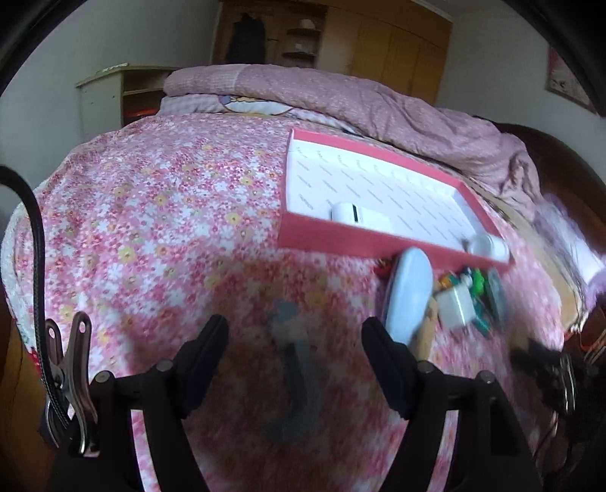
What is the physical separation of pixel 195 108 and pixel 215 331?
826mm

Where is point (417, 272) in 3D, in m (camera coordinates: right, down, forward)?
(0.084, 0.009, 0.142)

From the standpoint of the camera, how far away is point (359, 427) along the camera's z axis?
97mm

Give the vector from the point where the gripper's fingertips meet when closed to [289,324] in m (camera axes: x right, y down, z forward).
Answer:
(-0.002, 0.004, 0.002)

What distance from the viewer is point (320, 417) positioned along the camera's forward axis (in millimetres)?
100

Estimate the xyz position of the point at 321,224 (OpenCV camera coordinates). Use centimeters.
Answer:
(1.8, -2.2, 15.2)

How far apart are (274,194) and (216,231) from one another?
0.074 meters

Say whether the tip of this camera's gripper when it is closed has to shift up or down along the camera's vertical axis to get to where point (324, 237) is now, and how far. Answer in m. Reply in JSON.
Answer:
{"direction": "up", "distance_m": 0.049}

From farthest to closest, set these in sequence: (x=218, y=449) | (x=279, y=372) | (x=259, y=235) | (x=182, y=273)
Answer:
(x=259, y=235)
(x=182, y=273)
(x=279, y=372)
(x=218, y=449)

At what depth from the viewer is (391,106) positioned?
65.8 cm

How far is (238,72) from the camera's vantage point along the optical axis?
1.933ft

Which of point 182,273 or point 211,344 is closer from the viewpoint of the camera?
point 211,344

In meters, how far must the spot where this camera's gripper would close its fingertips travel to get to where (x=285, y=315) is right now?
0.007

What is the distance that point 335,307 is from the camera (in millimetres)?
145

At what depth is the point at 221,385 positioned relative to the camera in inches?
4.07

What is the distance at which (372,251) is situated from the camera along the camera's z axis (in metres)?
0.170

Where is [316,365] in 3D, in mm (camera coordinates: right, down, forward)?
(13, 59, 119)

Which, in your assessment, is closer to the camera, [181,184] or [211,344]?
[211,344]

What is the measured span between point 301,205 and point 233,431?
17.9cm

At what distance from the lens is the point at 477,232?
0.252 metres

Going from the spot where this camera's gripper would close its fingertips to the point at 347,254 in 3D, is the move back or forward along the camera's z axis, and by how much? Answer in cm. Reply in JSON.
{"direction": "forward", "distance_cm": 4.2}

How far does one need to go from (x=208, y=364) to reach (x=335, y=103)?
0.800 meters

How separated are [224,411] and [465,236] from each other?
31.2 centimetres

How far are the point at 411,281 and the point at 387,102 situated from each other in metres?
0.833

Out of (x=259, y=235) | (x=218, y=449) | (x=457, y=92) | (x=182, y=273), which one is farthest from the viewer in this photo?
(x=457, y=92)

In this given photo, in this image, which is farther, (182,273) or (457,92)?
(457,92)

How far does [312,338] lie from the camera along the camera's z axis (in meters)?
0.129
